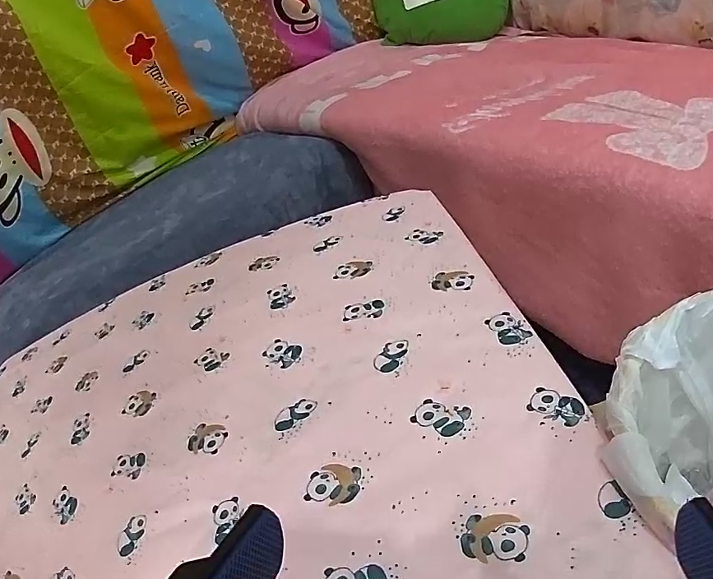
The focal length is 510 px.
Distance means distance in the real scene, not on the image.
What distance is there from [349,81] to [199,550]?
92.2cm

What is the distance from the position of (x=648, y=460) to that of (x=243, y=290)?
0.396 m

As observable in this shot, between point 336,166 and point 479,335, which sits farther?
point 336,166

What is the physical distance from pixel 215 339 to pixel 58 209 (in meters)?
0.751

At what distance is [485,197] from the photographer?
0.587 metres

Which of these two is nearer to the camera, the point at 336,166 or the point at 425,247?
the point at 425,247

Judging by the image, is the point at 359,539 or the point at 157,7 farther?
the point at 157,7

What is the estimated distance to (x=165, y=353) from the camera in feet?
1.494

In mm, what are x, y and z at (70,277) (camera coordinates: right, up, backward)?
(-475, 36, -738)

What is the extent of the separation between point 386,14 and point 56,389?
116.9 cm

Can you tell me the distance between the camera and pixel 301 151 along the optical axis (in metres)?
0.883

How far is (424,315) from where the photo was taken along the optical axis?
0.385 m

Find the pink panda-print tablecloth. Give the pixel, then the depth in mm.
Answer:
(304, 417), 334 mm

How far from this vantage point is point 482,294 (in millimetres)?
386

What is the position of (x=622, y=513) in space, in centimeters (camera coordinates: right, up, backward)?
(12.8, -11.0, -20.6)

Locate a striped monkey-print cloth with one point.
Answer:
(57, 14)

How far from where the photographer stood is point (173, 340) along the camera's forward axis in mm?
467

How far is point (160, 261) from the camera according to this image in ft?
2.434

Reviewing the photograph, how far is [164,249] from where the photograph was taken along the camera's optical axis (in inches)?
29.57
